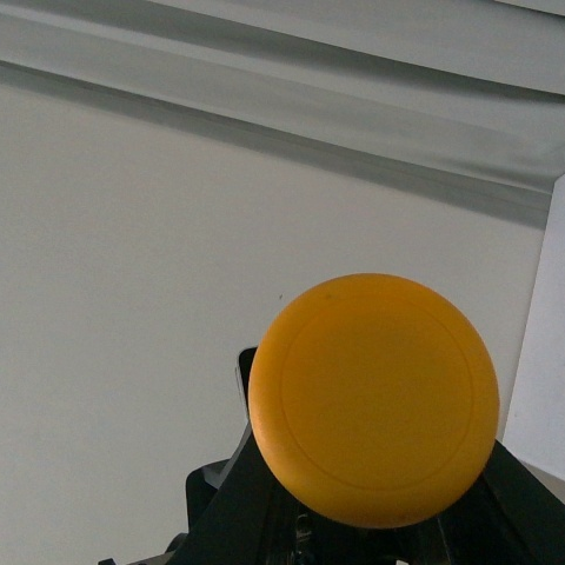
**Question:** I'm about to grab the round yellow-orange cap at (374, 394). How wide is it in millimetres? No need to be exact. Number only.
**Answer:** 36

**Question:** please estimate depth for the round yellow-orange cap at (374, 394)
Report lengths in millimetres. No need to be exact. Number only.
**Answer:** 65

